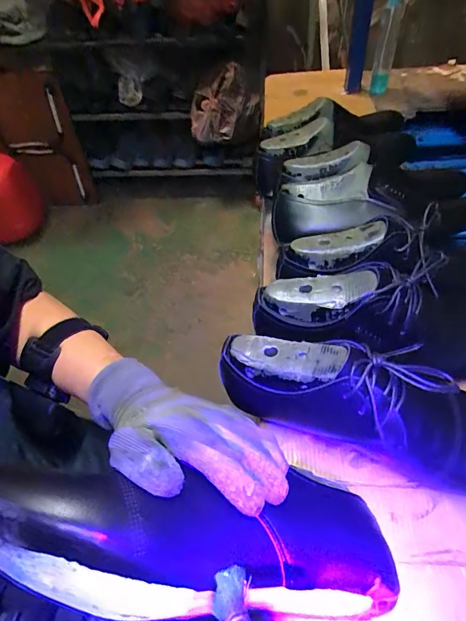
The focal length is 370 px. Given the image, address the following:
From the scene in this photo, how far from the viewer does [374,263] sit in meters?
0.332

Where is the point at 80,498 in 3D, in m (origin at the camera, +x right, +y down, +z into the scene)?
(-0.076, 0.093, 0.182)

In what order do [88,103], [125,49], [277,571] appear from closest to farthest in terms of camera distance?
1. [277,571]
2. [125,49]
3. [88,103]

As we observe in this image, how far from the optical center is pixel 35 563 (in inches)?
6.84

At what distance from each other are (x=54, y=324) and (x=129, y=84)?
4.586ft

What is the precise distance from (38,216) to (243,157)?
92.8 centimetres

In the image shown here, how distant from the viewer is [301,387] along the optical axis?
285 mm

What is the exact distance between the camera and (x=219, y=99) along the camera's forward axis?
1408 millimetres

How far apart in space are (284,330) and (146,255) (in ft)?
4.386

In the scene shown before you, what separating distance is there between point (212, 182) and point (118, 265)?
66.5cm

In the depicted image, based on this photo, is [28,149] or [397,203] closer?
[397,203]

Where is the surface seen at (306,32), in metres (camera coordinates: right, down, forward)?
(0.256, -0.971, 1.275)

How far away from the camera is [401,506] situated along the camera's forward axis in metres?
0.291

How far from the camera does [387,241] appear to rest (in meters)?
0.364

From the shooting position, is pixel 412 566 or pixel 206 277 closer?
pixel 412 566

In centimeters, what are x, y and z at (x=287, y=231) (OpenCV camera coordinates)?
(7.1, -10.4, 48.2)

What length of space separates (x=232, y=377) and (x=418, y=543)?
18.7cm

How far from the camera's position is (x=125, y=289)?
1570 millimetres

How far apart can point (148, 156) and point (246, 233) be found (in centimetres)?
56.2

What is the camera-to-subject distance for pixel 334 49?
1362 millimetres

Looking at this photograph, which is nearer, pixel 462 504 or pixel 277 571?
pixel 277 571

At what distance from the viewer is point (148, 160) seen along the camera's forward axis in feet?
5.307

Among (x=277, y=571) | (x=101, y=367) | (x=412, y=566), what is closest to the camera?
(x=277, y=571)
